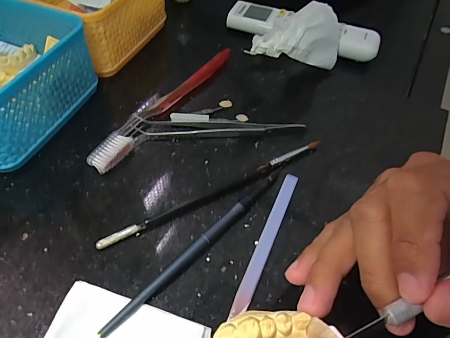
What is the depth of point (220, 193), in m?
0.249
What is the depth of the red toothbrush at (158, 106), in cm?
30.5
